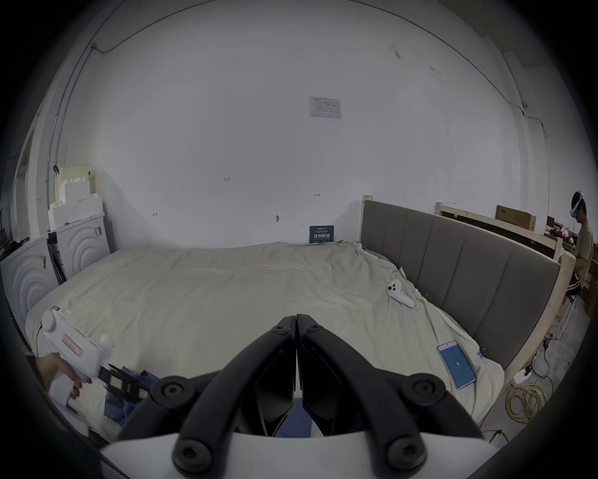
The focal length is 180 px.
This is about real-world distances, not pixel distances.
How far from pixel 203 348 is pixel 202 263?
590 millimetres

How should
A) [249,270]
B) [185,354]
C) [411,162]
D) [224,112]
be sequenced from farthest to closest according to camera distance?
[411,162]
[224,112]
[249,270]
[185,354]

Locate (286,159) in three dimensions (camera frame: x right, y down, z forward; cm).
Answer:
(-8.3, -52.9, 108.5)

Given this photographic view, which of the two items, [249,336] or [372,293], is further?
[372,293]

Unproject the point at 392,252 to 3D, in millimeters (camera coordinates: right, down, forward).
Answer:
(446, 59, 775)

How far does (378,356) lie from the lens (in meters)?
0.347

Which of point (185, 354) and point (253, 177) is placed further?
point (253, 177)

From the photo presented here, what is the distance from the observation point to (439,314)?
40.8cm

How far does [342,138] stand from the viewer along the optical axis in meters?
1.076

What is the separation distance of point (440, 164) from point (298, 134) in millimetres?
1294

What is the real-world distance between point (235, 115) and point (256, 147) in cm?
28.7

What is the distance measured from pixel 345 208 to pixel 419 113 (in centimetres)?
113.2

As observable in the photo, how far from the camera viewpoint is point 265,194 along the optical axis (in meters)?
1.137

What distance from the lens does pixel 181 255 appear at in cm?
97.5

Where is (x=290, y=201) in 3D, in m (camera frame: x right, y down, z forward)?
(-0.060, -0.257, 1.169)

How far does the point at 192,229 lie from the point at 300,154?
92.9cm

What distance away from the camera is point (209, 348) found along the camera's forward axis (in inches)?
14.57

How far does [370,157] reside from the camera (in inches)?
44.50

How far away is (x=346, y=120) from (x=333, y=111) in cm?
10.7

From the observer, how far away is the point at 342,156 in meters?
1.114

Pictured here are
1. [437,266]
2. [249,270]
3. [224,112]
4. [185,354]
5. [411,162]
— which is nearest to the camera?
[185,354]

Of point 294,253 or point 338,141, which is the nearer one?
point 294,253

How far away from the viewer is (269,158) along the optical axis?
3.514 feet
